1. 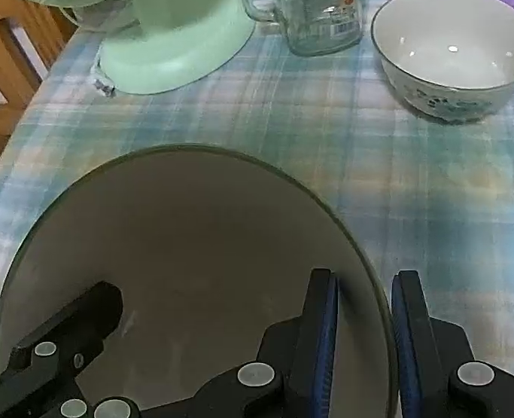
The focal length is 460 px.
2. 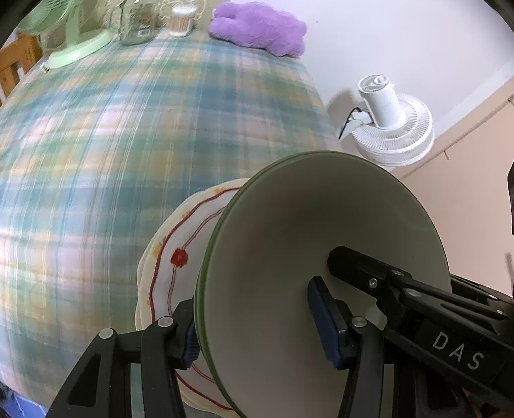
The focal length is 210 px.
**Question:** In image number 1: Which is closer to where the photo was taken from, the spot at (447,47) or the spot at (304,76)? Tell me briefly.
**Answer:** Closer: the spot at (447,47)

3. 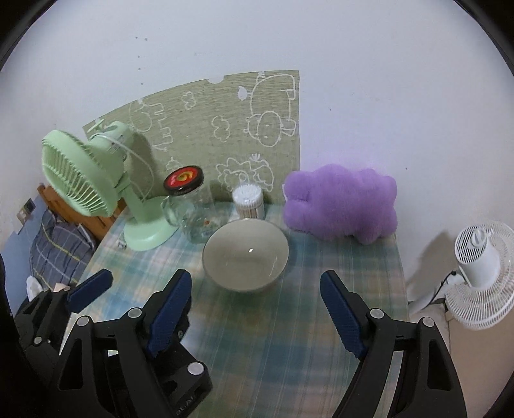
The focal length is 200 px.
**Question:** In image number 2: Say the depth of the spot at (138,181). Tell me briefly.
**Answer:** Close to 0.189 metres.

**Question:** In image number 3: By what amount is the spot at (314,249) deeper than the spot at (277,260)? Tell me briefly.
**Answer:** Looks like 0.068 metres.

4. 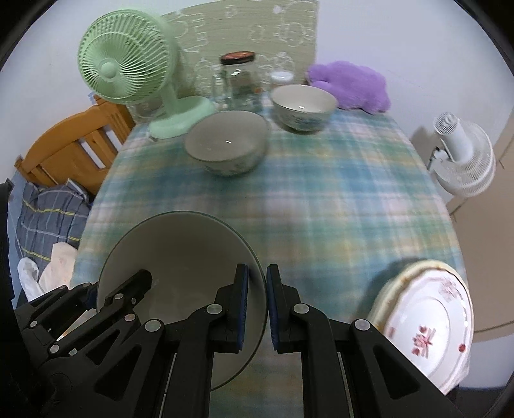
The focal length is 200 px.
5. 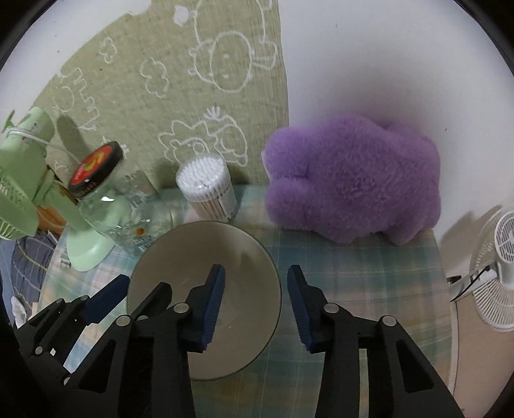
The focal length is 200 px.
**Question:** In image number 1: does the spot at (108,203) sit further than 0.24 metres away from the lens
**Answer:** No.

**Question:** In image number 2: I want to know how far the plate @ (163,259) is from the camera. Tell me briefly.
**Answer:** Roughly 0.123 metres.

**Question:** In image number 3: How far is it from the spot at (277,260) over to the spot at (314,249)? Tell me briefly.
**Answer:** Looks like 0.102 metres.

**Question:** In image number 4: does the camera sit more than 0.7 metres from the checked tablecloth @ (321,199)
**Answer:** No.

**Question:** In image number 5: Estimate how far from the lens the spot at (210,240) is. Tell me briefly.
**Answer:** Approximately 0.164 metres.

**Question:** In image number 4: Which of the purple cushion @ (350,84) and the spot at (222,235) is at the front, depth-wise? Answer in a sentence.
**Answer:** That would be the spot at (222,235).

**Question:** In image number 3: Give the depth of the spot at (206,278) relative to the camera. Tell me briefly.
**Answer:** About 0.331 metres from the camera.

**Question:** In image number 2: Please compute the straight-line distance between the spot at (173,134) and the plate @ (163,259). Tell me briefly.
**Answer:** ~0.162 metres

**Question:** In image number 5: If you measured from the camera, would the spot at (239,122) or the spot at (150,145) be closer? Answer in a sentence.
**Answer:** The closer one is the spot at (239,122).

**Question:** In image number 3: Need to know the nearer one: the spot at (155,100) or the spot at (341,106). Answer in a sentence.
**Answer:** The spot at (341,106) is in front.

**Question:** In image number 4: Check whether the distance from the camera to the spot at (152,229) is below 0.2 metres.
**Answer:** Yes.

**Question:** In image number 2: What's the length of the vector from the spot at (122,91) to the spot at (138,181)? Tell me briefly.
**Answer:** roughly 0.166 metres

